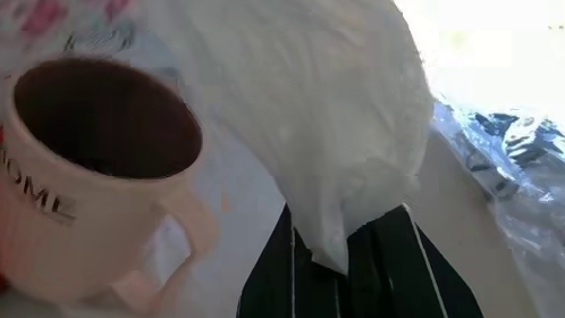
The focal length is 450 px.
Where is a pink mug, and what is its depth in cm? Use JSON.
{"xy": [78, 202], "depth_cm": 16.4}
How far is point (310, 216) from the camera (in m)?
0.068
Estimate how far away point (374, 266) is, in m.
0.065
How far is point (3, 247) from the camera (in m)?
0.192
